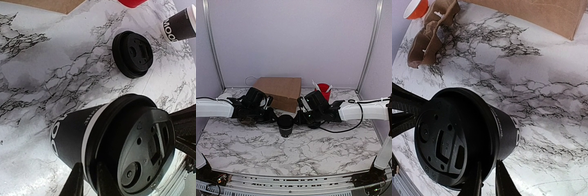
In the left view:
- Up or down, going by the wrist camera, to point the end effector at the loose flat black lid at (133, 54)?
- Up
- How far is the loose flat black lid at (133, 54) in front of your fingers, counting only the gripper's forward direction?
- Approx. 0.200 metres
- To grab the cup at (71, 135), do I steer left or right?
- Left
